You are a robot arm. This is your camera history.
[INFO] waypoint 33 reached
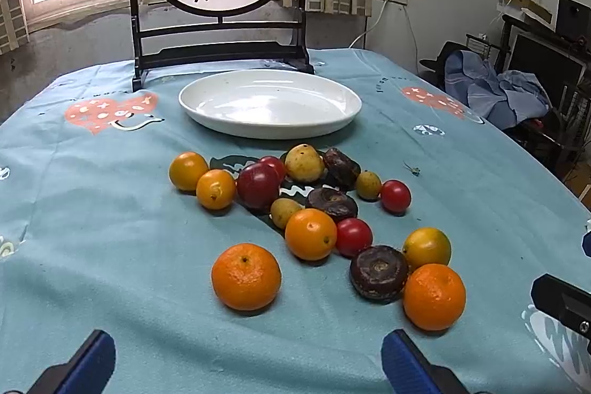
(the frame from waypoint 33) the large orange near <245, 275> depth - 19.9 cm
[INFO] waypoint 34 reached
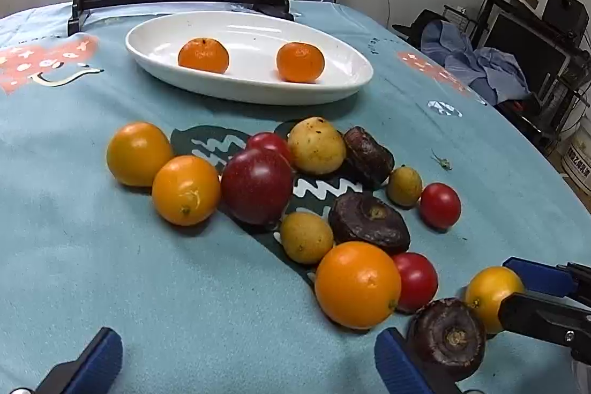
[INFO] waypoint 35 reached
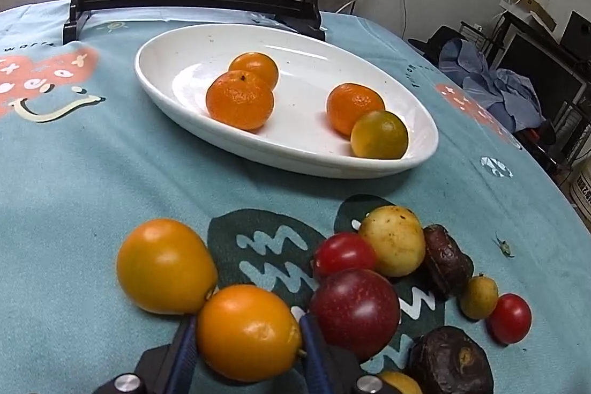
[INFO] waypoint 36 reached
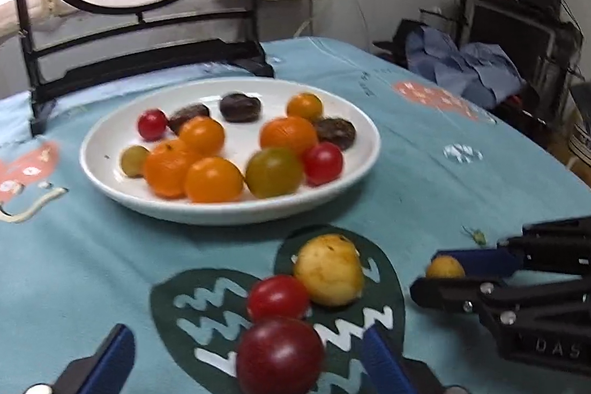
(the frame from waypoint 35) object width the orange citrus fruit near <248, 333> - 3.8 cm
